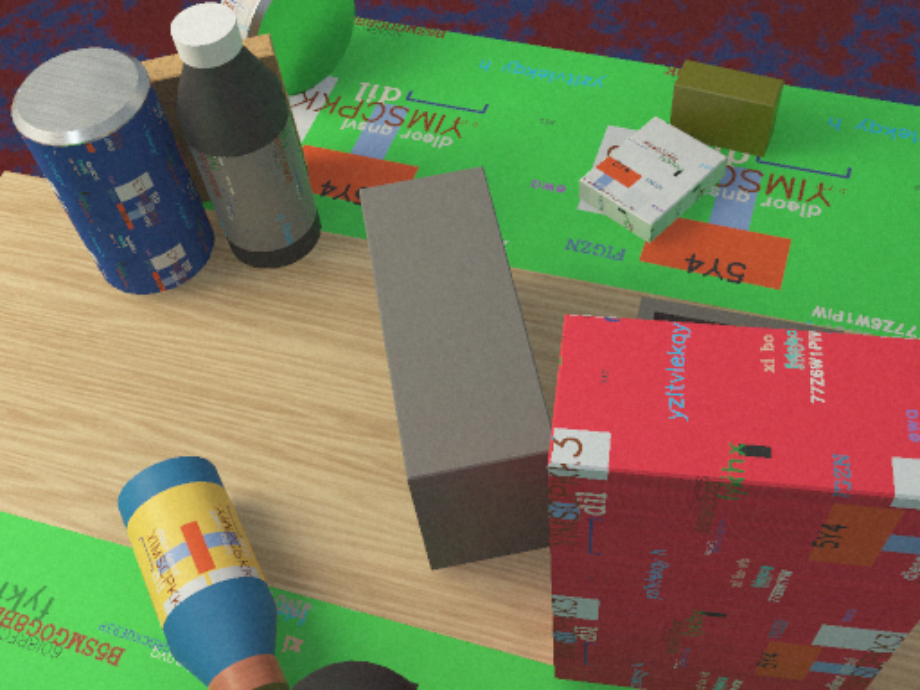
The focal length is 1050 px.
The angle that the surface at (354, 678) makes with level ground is 40°.
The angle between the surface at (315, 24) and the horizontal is 90°.
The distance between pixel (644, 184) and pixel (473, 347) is 0.192 metres.
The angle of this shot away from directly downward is 35°.
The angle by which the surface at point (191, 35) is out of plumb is 89°.
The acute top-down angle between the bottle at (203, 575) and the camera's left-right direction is 62°.
